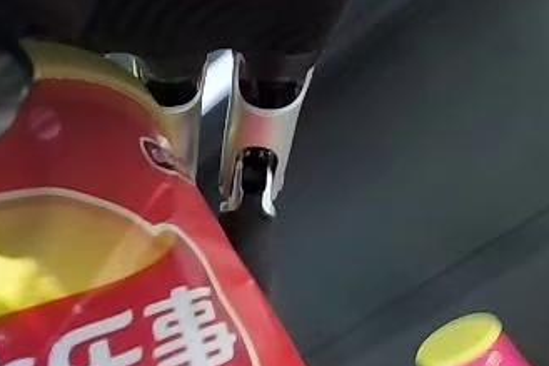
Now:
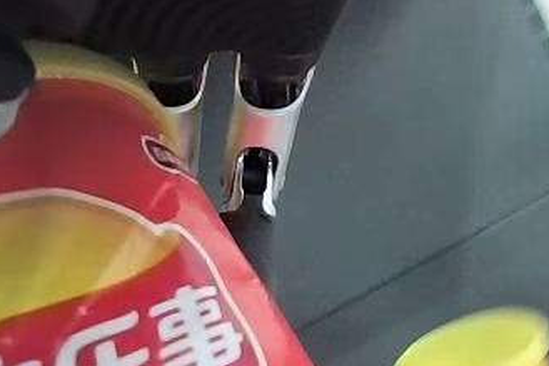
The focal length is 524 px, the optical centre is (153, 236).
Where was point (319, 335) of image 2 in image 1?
[524, 235]
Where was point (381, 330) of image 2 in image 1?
out of view
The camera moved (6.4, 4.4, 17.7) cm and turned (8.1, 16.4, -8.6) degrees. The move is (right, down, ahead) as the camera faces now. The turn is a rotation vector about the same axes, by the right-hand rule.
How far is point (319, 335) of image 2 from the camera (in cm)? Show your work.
In image 1: (524, 235)
Lens distortion: small
With the camera's turn undone = (524, 235) rotated by (-8.1, -16.4, 8.6) degrees = (328, 343)
Disparity in x = 328 - 319 = 9 px, too small to triangulate
Depth ≈ 43.1 cm
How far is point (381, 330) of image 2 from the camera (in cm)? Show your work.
In image 1: out of view, so can't triangulate
Depth ≈ 42.7 cm
